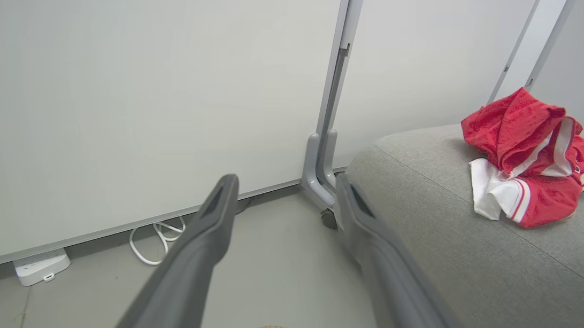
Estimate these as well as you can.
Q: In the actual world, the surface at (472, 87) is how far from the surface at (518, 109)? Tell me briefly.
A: Best guess: 950 millimetres.
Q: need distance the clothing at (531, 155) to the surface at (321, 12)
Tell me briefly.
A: approx 518 millimetres
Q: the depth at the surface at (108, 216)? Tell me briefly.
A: Close to 584 millimetres.
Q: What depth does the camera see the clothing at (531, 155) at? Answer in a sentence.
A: It's 388 millimetres away.
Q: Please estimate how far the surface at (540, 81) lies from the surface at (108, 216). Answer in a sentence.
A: It's about 1751 millimetres.
